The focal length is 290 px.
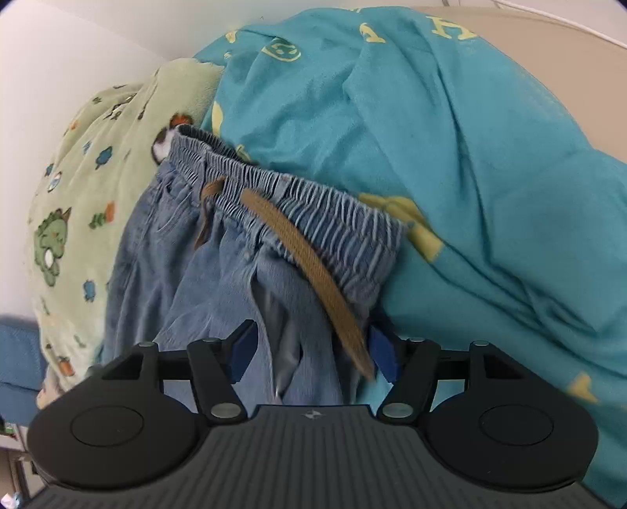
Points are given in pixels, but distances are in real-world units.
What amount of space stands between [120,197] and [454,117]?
0.494m

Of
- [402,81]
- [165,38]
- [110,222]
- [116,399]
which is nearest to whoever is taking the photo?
[116,399]

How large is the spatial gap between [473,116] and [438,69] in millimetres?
53

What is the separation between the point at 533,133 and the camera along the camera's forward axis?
0.124 meters

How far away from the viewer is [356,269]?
0.445 ft

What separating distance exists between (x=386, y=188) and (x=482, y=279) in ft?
0.281

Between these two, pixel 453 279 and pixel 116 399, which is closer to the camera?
pixel 116 399

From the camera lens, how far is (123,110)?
513mm

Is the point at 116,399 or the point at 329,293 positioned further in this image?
the point at 329,293

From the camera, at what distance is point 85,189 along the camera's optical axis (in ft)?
1.491

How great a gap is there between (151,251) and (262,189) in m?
0.206

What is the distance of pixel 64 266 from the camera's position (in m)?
0.452

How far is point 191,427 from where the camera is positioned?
0.048 m

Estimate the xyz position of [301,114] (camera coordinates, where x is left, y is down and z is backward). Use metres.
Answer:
(0.013, -0.127, -0.241)

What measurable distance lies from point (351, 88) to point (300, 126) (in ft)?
0.210

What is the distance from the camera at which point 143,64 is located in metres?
0.761

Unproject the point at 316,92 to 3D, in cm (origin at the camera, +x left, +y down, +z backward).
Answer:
(-0.1, -14.5, -23.1)

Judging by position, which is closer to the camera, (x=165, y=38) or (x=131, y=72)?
(x=165, y=38)

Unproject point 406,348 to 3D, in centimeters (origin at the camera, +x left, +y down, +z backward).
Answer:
(-3.0, 3.1, -9.1)

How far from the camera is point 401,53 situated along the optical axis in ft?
0.589

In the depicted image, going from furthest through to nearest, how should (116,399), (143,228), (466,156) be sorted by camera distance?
(143,228)
(466,156)
(116,399)

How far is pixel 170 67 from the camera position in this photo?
0.395 m

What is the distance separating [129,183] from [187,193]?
0.700ft
